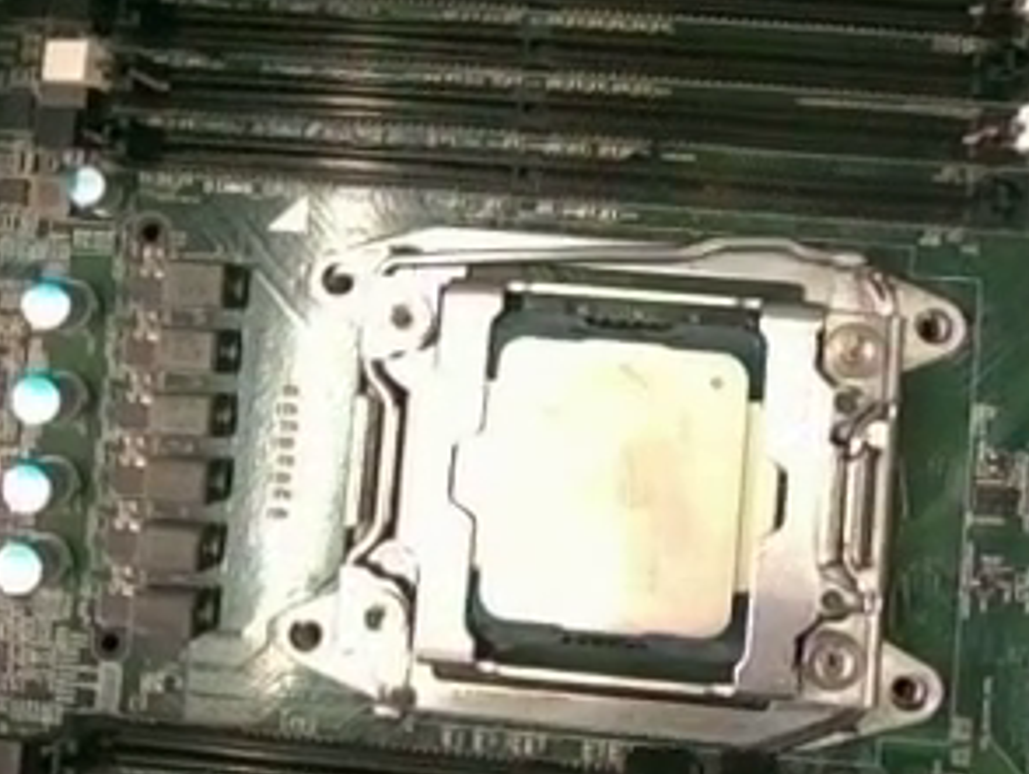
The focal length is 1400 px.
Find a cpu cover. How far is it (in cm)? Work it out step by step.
Position in the image: (862, 467)
Opposite edges: (592, 732), (621, 242)
Span in pixels = √((621 - 592)² + (732 - 242)²) = 491 px
True span ≈ 7.6 cm
Depth = focal length · true span / span in pixels = 1400 · 7.6 / 491 = 21.7 cm
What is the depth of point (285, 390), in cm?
22.2
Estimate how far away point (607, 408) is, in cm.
21.1
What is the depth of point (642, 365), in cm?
21.1
